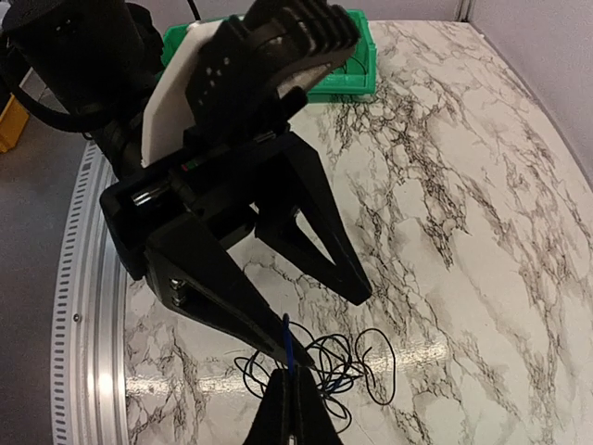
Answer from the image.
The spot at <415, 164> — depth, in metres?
0.399
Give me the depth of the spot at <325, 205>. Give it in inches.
5.8
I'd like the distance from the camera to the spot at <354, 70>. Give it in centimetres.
48.4
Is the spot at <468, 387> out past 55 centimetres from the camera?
No
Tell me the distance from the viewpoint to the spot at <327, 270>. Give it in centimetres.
16.3
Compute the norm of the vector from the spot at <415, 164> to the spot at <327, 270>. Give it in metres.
0.296
